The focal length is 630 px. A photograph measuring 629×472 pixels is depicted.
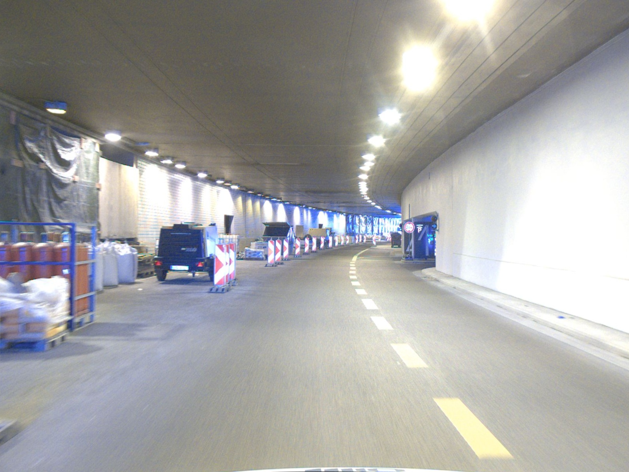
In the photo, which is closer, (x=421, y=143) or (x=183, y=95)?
(x=183, y=95)

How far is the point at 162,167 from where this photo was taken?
91.1 feet

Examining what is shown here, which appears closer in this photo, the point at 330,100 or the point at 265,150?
the point at 330,100

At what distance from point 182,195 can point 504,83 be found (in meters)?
21.1

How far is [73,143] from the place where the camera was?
18264mm

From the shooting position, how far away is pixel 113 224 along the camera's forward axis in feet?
71.1

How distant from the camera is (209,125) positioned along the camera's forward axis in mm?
18291

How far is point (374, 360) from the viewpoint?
25.5ft

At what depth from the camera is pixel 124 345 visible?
8.70 m

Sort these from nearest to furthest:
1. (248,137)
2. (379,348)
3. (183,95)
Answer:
(379,348) < (183,95) < (248,137)

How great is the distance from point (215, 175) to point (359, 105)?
20.2m

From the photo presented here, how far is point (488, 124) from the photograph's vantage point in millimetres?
17158

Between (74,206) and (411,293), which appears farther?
(74,206)

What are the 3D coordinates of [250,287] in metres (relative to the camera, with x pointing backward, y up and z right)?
(-18.10, -1.39, -1.83)

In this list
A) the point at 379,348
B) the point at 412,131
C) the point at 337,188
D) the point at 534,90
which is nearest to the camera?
the point at 379,348

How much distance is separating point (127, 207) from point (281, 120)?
8.47 m

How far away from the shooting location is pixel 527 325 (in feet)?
35.3

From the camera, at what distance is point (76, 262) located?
388 inches

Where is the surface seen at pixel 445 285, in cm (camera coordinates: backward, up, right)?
(-1906, -143, 393)

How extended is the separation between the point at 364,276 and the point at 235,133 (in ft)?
23.4

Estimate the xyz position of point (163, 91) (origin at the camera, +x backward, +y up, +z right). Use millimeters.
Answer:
(-13876, 2994, -3293)

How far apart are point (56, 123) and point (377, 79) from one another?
369 inches

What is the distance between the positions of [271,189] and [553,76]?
35.1 metres
